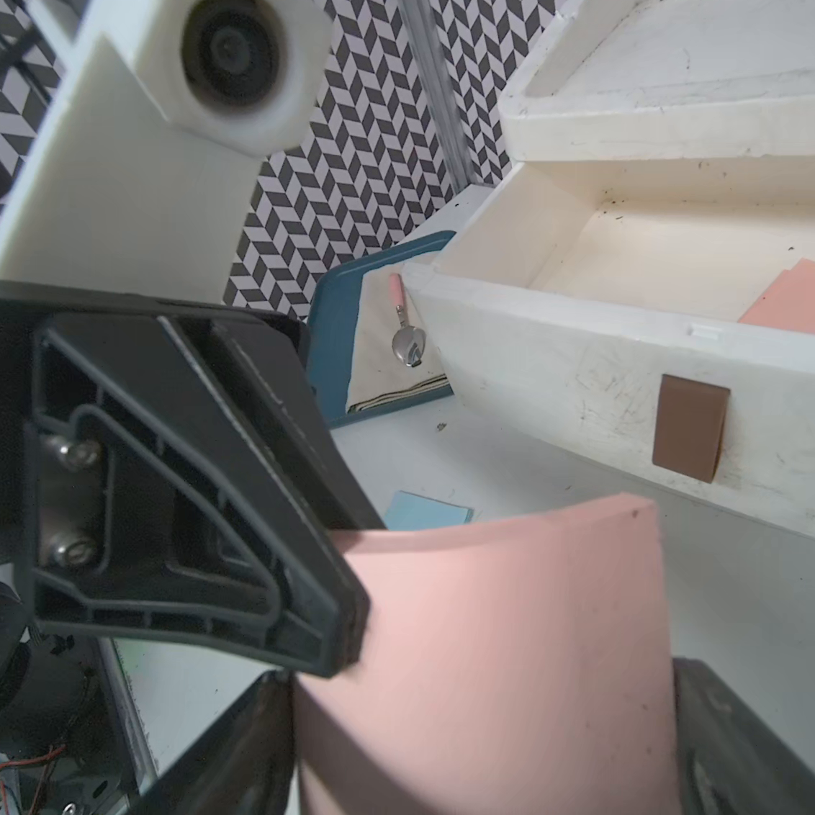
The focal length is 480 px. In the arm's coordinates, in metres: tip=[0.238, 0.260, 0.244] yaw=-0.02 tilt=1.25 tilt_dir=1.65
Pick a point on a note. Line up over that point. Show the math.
Note: at (508, 628)
Where the gripper would land: (454, 681)
Error right in the picture ≈ 0.016 m
Error up in the picture ≈ -0.003 m
Picture right, in the arm's axes = (cos(yaw), sin(yaw)) = (cos(-0.02), sin(-0.02)) = (1.000, -0.020)
Picture up, in the arm's axes = (-sin(yaw), cos(yaw)) = (0.020, 1.000)
Move = error right × picture right + error up × picture up = 0.016 × (1.000, -0.020) + (-0.003) × (0.020, 1.000) = (0.016, -0.003) m
New position = tip + move = (0.238, 0.260) + (0.016, -0.003) = (0.254, 0.257) m
Length of the move = √(0.016² + (-0.003)²) = 0.016 m
Already lined up (within 0.02 m)? 0.016 < 0.02, so yes
